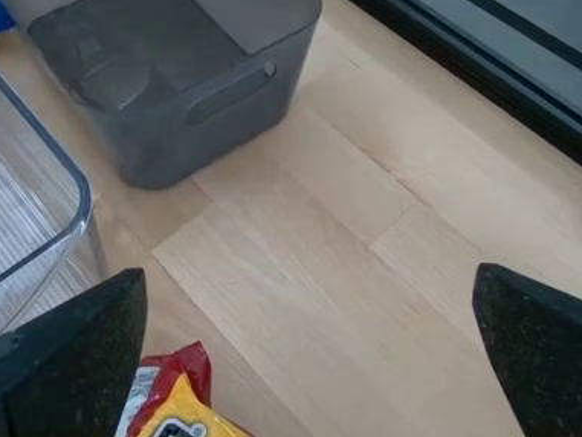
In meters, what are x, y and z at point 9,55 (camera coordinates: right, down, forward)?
(-0.196, -0.113, 0.332)

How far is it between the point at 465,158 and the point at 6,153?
28.7 cm

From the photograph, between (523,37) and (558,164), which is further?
(523,37)

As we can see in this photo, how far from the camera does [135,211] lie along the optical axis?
286 millimetres

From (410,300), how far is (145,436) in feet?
0.53

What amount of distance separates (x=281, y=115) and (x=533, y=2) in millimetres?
1772

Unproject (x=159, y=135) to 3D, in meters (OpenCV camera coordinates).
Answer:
(-0.070, -0.044, 0.261)

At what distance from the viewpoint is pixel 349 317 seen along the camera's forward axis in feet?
0.88

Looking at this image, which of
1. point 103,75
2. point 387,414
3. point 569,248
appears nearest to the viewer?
point 387,414

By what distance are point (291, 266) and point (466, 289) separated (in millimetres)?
98

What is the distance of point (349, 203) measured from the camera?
0.30 m

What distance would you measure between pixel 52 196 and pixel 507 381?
0.867 feet

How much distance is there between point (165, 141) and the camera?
0.873 feet

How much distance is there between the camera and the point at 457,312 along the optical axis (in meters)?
0.28

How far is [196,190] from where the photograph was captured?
296mm

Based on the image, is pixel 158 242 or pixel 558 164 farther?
pixel 558 164

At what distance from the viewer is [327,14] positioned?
37.4 cm

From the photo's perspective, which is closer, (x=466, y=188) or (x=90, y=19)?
(x=466, y=188)

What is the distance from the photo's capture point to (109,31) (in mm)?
350

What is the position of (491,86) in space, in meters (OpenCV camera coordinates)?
(0.135, -0.090, 0.342)

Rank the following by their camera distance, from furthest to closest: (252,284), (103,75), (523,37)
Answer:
(523,37)
(103,75)
(252,284)

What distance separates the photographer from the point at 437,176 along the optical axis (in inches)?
12.41

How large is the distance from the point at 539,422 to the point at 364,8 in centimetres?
34.8
